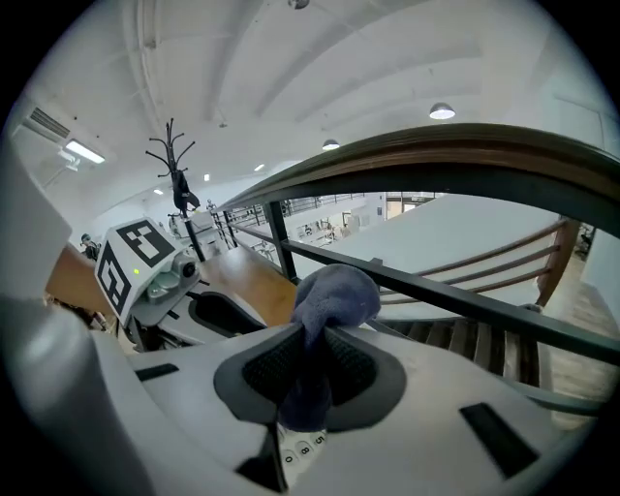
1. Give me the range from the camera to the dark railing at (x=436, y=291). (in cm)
I'd estimate 19.2 centimetres.
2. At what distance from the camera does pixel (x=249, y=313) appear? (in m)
Its depth is about 0.168 metres.
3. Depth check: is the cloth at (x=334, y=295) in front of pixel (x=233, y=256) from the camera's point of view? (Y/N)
Y
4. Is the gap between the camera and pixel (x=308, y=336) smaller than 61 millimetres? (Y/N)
N
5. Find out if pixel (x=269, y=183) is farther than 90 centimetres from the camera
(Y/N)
N
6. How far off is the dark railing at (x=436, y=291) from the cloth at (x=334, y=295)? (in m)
Best guess: 0.205 metres.
